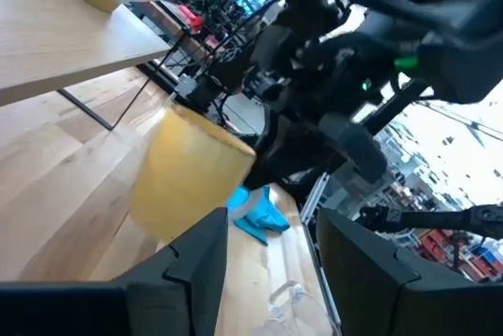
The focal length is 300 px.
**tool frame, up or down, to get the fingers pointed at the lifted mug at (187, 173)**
down

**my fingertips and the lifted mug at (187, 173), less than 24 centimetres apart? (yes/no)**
yes

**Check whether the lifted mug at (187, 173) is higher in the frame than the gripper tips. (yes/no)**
yes

